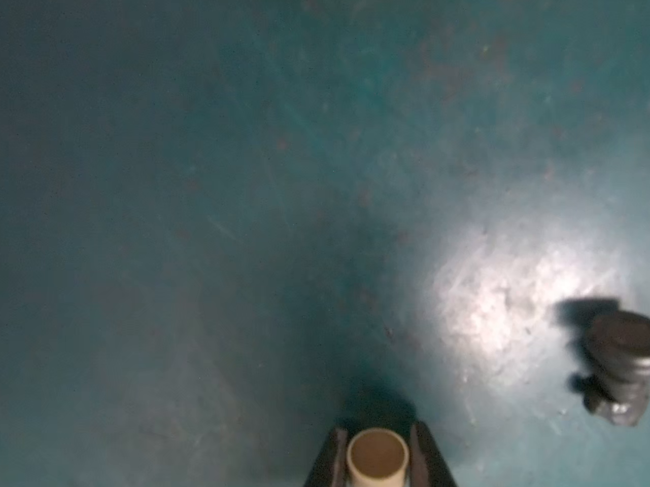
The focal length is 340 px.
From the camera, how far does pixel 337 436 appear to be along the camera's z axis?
87mm

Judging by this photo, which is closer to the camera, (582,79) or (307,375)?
(582,79)

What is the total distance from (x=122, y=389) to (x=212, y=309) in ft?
0.110

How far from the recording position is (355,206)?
0.268 feet

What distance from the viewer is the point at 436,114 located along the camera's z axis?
75 millimetres

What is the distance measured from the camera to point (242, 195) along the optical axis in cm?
8.4

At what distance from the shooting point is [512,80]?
0.236 feet

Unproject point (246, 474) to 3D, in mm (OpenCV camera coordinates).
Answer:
(-22, 62, 100)

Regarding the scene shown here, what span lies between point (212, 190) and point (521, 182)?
73 mm

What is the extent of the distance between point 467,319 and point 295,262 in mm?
46

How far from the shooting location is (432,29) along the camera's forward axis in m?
0.072

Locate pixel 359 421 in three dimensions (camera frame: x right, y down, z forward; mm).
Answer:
(10, 46, 92)

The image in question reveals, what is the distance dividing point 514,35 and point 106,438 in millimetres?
140

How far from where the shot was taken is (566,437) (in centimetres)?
8.6

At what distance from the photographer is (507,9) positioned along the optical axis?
0.229 feet

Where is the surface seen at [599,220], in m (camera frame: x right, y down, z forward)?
(0.067, -0.005, 0.074)

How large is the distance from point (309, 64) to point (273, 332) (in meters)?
0.060

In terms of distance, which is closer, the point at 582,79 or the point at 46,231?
the point at 582,79

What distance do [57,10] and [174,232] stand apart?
4.7cm

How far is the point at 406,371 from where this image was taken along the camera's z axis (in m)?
0.088

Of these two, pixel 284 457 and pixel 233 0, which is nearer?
pixel 233 0
